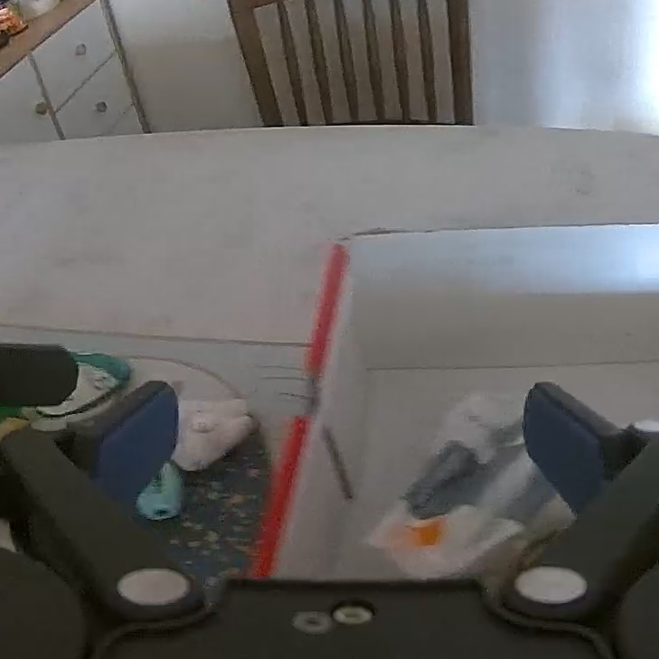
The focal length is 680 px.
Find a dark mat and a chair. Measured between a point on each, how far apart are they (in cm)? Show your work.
Dark mat: pixel (224, 496), depth ≈ 37.7 cm
Chair: pixel (359, 36), depth ≈ 127.1 cm
Gap in the image plane ≈ 54.9 cm
Depth gap = 127.1 − 37.7 = 89.4 cm
Straight-line distance = √(gap in the image plane² + depth gap²) = √(54.9² + 89.4²) = 104.9 cm
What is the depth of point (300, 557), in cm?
26.6
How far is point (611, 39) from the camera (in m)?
1.24
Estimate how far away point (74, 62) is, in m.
1.24
